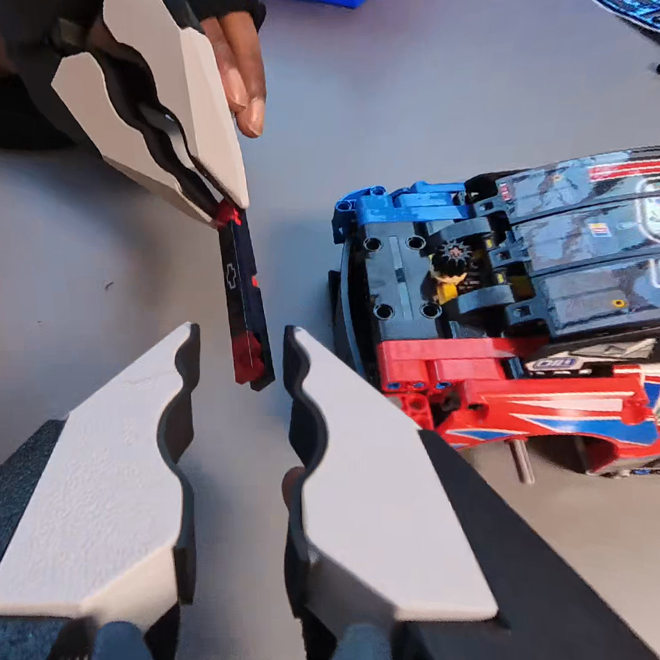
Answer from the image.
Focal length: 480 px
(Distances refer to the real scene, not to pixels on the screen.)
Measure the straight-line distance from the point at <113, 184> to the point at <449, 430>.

about 0.236 metres

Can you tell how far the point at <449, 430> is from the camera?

about 0.158 metres

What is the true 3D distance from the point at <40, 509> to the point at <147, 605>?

about 0.023 metres

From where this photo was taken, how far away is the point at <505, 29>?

about 0.393 metres

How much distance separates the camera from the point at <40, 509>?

about 0.066 metres

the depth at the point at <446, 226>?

about 0.202 metres

